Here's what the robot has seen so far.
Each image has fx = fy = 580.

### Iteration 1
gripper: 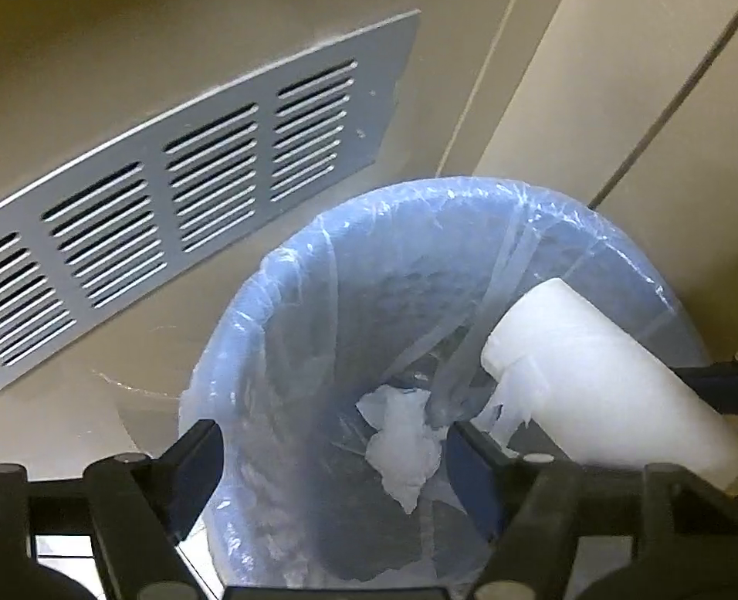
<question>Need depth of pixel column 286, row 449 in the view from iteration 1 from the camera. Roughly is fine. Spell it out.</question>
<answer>Twenty-eight centimetres.</answer>

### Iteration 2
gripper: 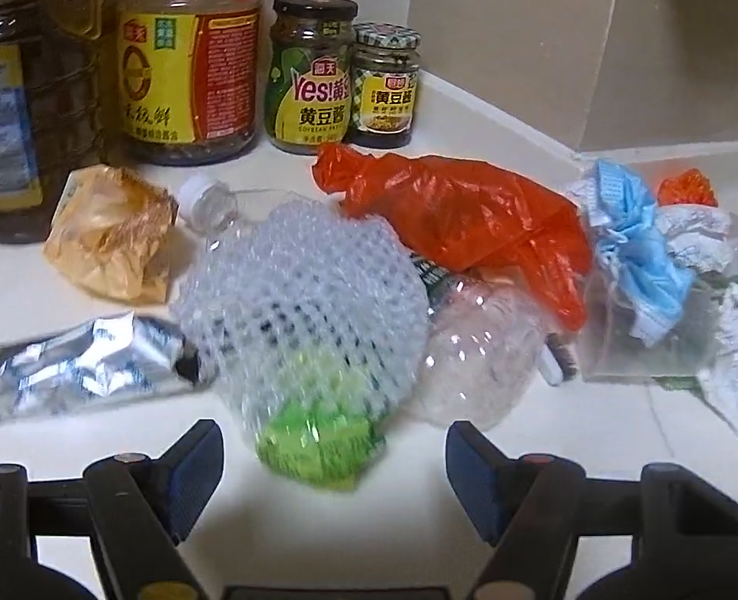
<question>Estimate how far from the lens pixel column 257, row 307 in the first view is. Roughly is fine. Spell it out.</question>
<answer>Twenty-three centimetres.</answer>
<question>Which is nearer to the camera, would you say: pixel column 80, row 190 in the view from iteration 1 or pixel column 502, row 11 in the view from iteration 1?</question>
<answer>Pixel column 80, row 190 in the view from iteration 1.</answer>
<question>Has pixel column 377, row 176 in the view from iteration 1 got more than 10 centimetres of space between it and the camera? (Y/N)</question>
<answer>Y.</answer>
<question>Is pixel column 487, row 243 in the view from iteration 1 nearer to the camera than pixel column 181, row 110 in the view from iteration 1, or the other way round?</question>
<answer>Pixel column 181, row 110 in the view from iteration 1.</answer>
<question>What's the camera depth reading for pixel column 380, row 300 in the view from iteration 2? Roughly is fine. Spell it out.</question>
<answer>Twenty-two centimetres.</answer>
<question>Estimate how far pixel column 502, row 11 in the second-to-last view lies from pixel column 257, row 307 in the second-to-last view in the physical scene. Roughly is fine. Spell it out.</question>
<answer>Sixteen centimetres.</answer>
